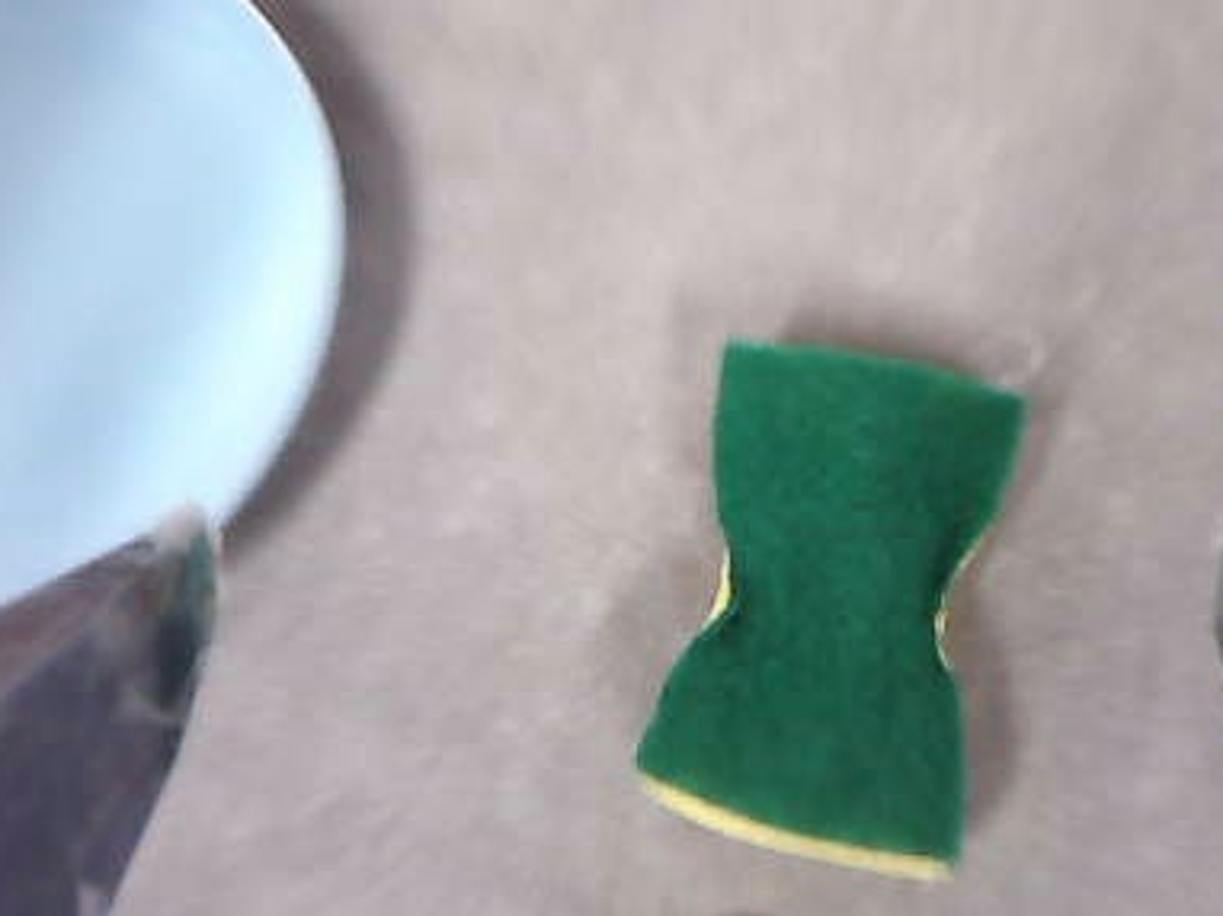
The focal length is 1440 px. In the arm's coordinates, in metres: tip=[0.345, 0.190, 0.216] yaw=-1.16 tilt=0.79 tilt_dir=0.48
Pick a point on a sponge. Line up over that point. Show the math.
Sponge: at (808, 715)
Where the gripper would land: (768, 751)
Offset right in the image ~ 0.008 m
Offset up in the image ~ 0.006 m
Image right, in the arm's axes = (cos(yaw), sin(yaw)) = (cos(-1.16), sin(-1.16)) = (0.399, -0.917)
Image up, in the arm's axes = (-sin(yaw), cos(yaw)) = (0.917, 0.399)
Move = offset right * image right + offset up * image up = 0.008 * (0.399, -0.917) + 0.006 * (0.917, 0.399) = (0.009, -0.005) m
Goal = tip + move = (0.345, 0.190) + (0.009, -0.005) = (0.354, 0.185) m
Distance to move = sqrt(0.009**2 + (-0.005)**2) = 0.010 m
Lined up before moving (within 0.02 m)? 0.010 < 0.02, so yes
